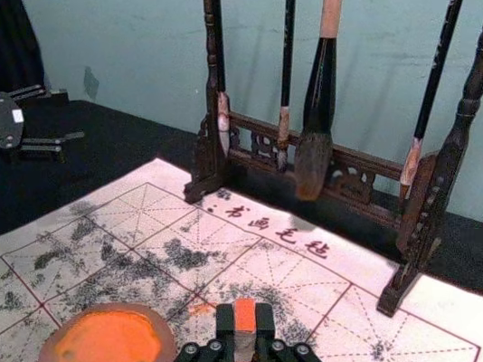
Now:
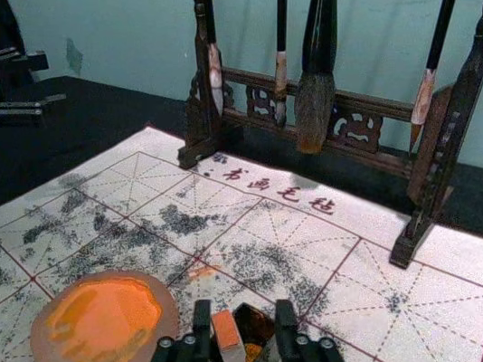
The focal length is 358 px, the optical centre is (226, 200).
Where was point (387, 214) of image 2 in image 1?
[377, 261]
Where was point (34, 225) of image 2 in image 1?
[45, 251]
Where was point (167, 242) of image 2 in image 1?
[170, 277]
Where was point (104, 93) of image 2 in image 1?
[117, 121]
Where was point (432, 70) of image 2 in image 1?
[419, 139]
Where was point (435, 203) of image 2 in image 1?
[421, 256]
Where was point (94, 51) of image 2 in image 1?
[110, 80]
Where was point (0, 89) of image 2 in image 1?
[24, 125]
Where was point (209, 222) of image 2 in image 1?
[210, 258]
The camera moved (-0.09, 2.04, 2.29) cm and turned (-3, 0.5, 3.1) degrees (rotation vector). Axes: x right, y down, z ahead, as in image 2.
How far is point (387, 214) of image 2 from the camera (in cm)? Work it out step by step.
In image 1: (377, 261)
Lens distortion: small
Corrected for the turn = (377, 261) rotated by (3, -0.5, -3.1) degrees = (375, 234)
Parallax in y = 234 - 214 = 20 px
Pixels from centre = 234 - 200 = 34 px
Depth = (focal length * move down - pixels from centre * move ahead) / parallax = (358 * 2.04 - 34 * 2.29) / 20 = (730.32 - 77.86) / 20 = 652.46 / 20 = 32.6 cm
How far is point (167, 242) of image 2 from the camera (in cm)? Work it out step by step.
In image 1: (170, 277)
Lens distortion: small
Corrected for the turn = (170, 277) rotated by (3, -0.5, -3.1) degrees = (171, 261)
Parallax in y = 261 - 242 = 19 px
Pixels from centre = 261 - 200 = 61 px
Depth = (focal length * move down - pixels from centre * move ahead) / parallax = (358 * 2.04 - 61 * 2.29) / 19 = (730.32 - 139.69) / 19 = 590.63 / 19 = 31.1 cm
